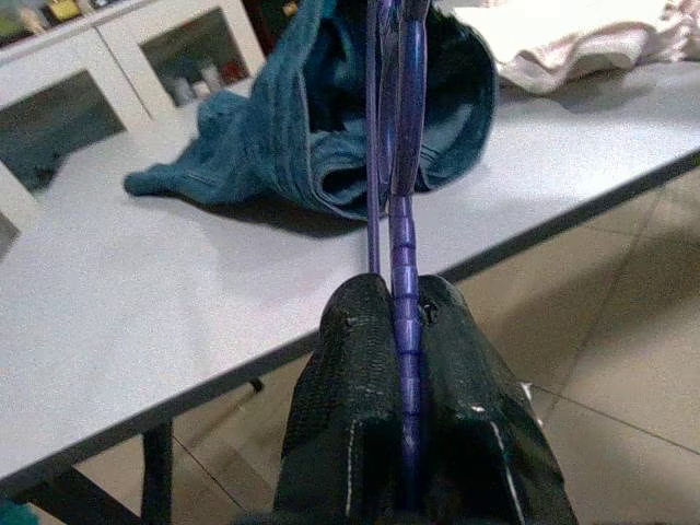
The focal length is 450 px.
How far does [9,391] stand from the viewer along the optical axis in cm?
30.7

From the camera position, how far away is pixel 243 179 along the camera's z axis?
0.382 m

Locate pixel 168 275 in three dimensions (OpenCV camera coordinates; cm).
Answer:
(-15.2, 0.9, 35.8)

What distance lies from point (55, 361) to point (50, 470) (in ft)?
0.276

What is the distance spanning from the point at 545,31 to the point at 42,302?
20.95 inches

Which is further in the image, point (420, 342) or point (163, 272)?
point (163, 272)

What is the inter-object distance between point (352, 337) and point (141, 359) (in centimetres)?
26.7

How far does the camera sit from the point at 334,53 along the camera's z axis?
0.356 meters

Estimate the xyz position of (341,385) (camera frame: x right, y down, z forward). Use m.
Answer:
(-0.002, 0.017, 0.061)

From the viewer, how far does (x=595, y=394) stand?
36.09 inches

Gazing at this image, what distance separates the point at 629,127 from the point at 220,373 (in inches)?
13.10

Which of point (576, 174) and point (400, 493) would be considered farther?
point (576, 174)

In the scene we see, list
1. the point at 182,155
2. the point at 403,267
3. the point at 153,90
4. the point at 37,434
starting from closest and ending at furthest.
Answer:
the point at 403,267 < the point at 37,434 < the point at 182,155 < the point at 153,90

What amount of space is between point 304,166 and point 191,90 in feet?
3.491

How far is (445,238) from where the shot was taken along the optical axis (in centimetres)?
28.8

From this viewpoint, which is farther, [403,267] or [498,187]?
[498,187]

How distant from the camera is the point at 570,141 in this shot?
0.329 meters

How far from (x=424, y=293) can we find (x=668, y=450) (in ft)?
3.219

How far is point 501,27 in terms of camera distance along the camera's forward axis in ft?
1.458

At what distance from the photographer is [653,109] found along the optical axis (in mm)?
330

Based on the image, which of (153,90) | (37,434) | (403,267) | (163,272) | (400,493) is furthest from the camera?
(153,90)

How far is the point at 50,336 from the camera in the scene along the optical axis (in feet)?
1.129

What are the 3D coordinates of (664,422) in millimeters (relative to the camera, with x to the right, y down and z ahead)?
(595, 306, 841)
